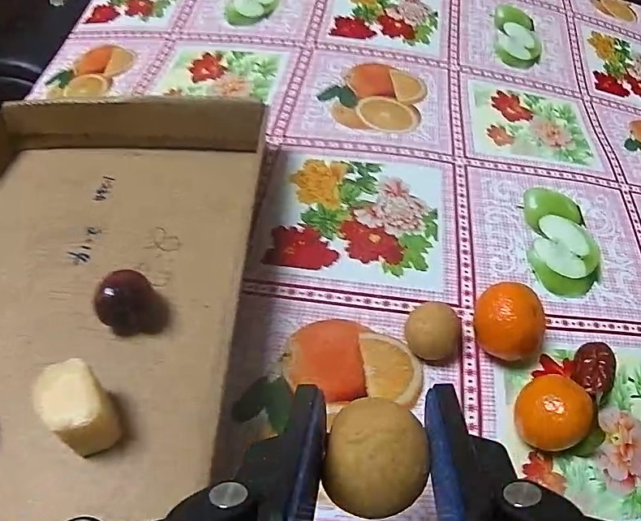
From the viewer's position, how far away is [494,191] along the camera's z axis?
30.2 centimetres

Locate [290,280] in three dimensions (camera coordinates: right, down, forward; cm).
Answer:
(-1.6, 1.0, 25.6)

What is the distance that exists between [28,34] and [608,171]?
4.513 feet

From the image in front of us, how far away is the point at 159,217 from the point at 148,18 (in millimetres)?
254

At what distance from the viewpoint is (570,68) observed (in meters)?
0.400

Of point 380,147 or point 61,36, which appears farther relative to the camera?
point 61,36

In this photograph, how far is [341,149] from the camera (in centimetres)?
32.5

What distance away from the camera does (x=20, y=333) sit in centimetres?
22.2

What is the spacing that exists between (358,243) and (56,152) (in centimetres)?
22.7

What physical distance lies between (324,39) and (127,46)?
178 mm

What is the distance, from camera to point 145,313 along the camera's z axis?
0.233m

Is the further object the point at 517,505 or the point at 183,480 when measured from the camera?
the point at 183,480

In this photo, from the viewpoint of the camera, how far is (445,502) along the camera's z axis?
0.276 feet

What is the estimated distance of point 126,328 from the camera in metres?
0.227

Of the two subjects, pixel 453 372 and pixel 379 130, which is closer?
pixel 453 372

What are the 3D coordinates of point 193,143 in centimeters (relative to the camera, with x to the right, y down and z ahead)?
(-8.4, -7.7, 31.7)

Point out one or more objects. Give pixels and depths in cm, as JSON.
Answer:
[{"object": "round fruit", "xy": [376, 458], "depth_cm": 10.5}, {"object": "tray", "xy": [131, 117], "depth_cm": 30.6}]

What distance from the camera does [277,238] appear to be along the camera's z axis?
27.5 centimetres
